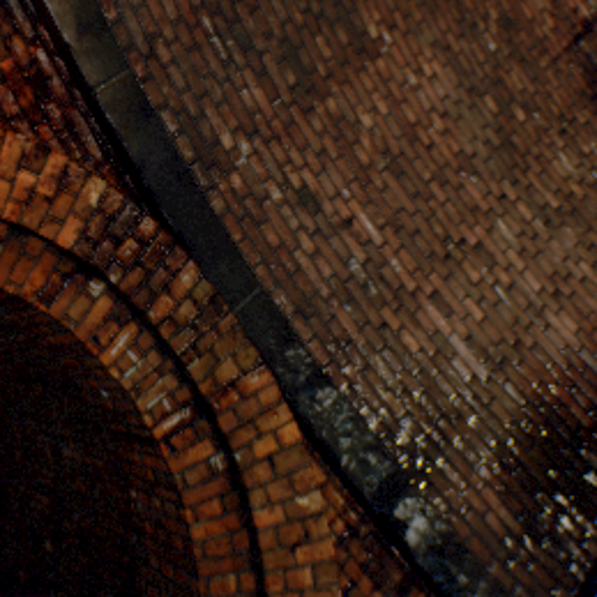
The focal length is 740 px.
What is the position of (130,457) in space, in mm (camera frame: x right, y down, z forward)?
(-979, 895, 4295)

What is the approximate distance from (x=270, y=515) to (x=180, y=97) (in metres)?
2.23

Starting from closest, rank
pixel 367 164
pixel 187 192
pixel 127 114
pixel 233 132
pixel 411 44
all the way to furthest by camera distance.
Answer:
pixel 127 114, pixel 187 192, pixel 233 132, pixel 367 164, pixel 411 44

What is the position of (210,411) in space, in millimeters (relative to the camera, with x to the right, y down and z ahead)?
(-470, 564, 3909)

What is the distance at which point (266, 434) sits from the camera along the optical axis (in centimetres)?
402

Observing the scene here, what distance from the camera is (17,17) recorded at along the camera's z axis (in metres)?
3.25

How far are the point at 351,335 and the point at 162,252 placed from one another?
53.9 inches

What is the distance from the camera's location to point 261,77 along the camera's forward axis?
14.2ft

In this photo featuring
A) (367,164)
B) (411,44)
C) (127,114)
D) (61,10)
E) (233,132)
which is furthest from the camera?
(411,44)

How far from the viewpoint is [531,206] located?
18.3ft

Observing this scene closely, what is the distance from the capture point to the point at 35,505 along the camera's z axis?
8.18m

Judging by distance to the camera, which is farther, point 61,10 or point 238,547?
point 238,547

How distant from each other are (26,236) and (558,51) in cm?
458

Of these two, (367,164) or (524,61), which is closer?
(367,164)

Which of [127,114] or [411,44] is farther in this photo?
[411,44]

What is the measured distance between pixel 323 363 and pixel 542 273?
191 centimetres

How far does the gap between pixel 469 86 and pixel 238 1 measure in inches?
79.2

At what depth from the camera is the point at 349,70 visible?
4.78m

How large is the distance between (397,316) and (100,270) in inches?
78.8

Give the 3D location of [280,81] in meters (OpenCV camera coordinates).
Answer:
(-0.11, -1.32, 4.41)

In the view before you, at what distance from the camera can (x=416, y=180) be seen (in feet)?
16.6

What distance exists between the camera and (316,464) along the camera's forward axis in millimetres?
4303

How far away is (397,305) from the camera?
4.81m
